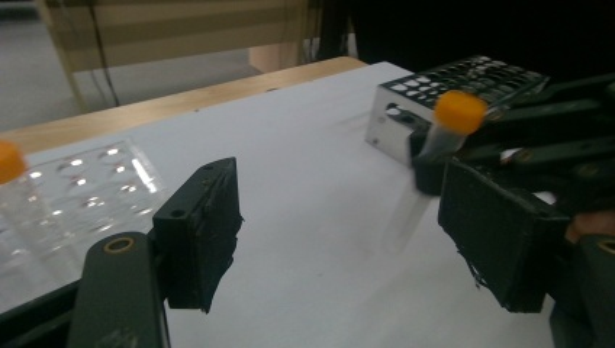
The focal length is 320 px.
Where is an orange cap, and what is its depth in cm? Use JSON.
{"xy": [460, 109], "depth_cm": 14.0}
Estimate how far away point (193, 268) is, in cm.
7.0
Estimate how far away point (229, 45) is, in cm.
159.4
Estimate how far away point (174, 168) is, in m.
0.322
